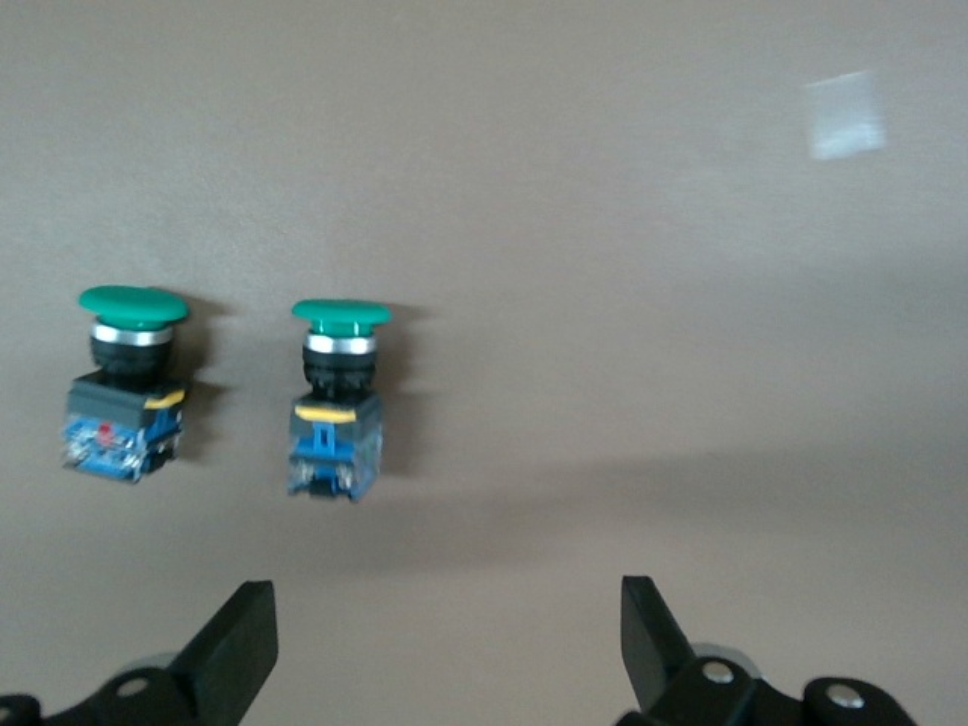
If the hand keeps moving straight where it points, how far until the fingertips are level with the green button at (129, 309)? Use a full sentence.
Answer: Counting only the direction the gripper points, the green button at (129, 309) is ahead of the jaw tips by 7.7 cm.
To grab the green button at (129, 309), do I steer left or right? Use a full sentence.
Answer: Measured against the claw, the green button at (129, 309) lies left.
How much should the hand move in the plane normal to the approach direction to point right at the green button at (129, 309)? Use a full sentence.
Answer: To center the green button at (129, 309) on the tool axis, the gripper moves 13.4 cm left and 8.0 cm up.
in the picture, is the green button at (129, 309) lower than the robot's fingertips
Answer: No.
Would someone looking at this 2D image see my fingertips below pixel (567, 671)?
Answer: No.
